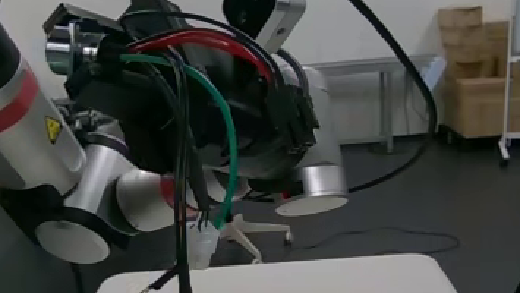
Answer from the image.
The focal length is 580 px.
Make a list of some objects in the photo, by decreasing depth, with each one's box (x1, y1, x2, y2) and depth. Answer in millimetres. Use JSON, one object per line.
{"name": "cardboard box", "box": [445, 41, 488, 63], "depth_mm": 4972}
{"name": "cardboard box", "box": [447, 57, 495, 79], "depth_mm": 4969}
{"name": "cardboard box", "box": [439, 25, 488, 50], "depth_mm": 4878}
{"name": "cardboard box", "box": [438, 7, 483, 31], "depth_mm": 4875}
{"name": "cardboard box", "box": [444, 78, 504, 138], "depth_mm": 4853}
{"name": "cardboard box", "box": [483, 21, 510, 42], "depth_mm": 4844}

